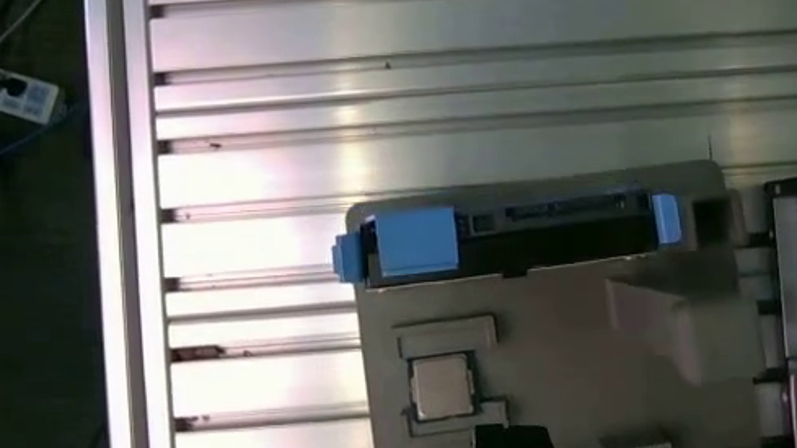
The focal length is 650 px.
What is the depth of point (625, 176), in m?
0.37
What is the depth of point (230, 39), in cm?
37.8
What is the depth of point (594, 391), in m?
0.36
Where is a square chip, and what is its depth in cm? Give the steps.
Pixel: (440, 385)
Opposite edges: (411, 392), (473, 382)
Size in the image = √((473 - 411)² + (392 - 382)²) = 63 px
Physical size ≈ 3.4 cm
Depth = focal length × physical size / size in the image = 650 × 3.4 / 63 = 35.1 cm
